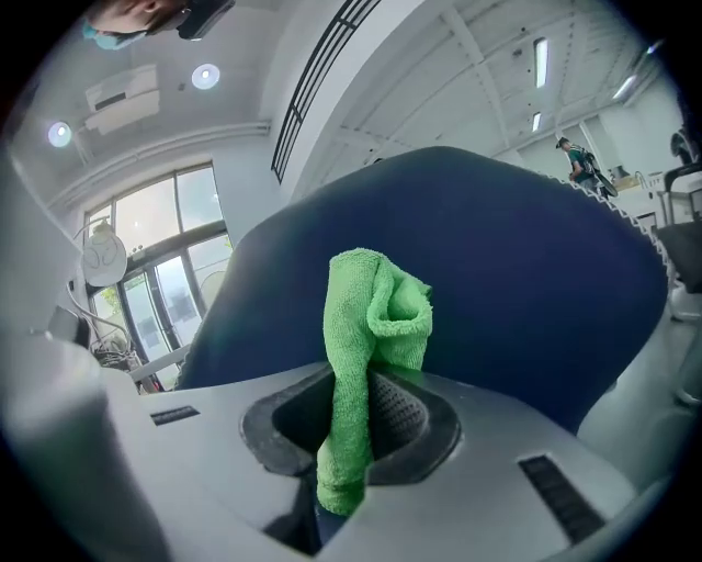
- I want to know how far the spot at column 441, row 142 is from the camera. I need it in m. A rough figure will do.
- Estimated at 2.8 meters.
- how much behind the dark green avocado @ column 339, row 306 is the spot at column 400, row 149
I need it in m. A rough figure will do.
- There isn't a dark green avocado in this view.
- Find any cloth and give the pixel.
- column 372, row 319
